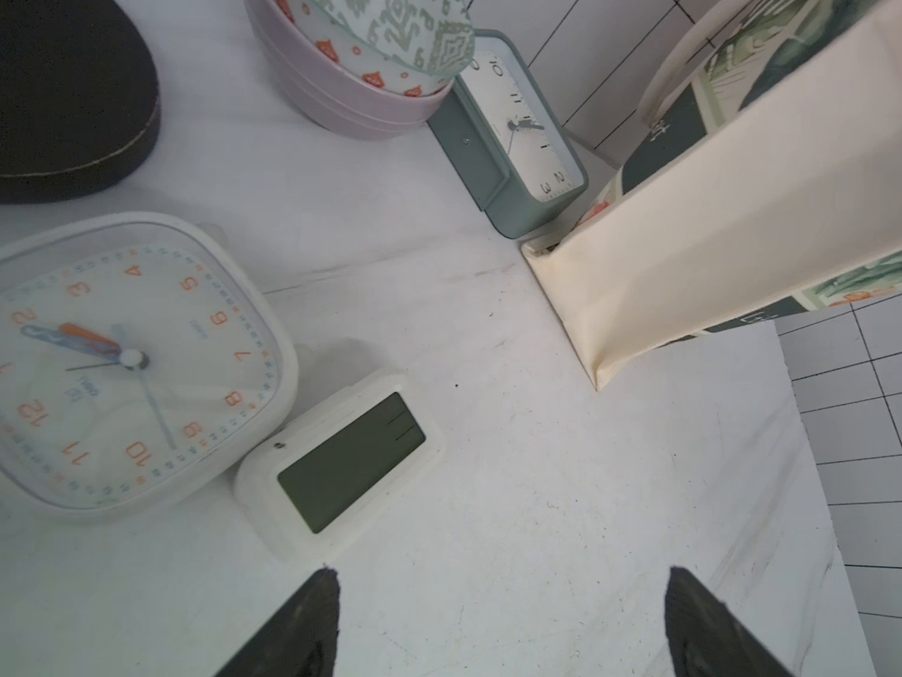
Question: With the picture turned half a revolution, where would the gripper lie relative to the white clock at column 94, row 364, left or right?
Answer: left

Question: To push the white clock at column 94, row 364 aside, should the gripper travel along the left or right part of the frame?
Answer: left

